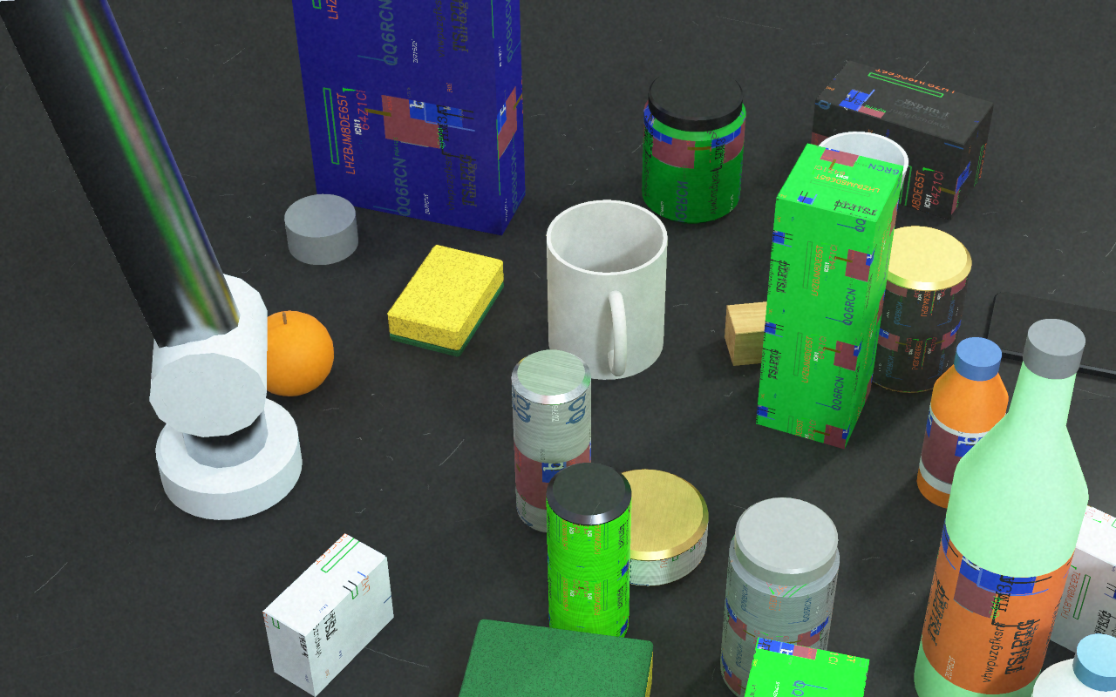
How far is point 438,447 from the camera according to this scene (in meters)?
1.299

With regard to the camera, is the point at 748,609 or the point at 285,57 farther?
the point at 285,57

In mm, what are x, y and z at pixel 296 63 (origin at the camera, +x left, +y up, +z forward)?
(253, 276, 1690)

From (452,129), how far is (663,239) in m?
0.223

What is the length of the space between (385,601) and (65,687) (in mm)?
214

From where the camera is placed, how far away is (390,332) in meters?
1.383

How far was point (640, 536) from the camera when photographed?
3.887ft

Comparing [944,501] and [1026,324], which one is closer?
[944,501]

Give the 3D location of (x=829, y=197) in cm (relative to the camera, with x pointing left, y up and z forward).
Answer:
(-18.2, 10.1, 116.9)

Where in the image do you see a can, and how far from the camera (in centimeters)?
(588, 549), 108.0 centimeters

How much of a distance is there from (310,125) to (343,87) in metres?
0.056

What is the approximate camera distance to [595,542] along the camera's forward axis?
1076 millimetres

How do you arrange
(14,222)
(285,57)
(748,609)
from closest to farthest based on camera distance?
(748,609)
(14,222)
(285,57)

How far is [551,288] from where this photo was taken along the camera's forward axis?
132.8cm

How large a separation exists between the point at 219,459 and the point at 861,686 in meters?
0.511

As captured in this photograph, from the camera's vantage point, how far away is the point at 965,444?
120.3 centimetres

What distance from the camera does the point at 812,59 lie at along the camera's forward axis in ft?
5.525

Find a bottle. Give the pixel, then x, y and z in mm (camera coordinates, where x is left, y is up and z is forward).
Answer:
[960, 415], at (-273, -45, 1188)

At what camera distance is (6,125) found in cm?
161.8
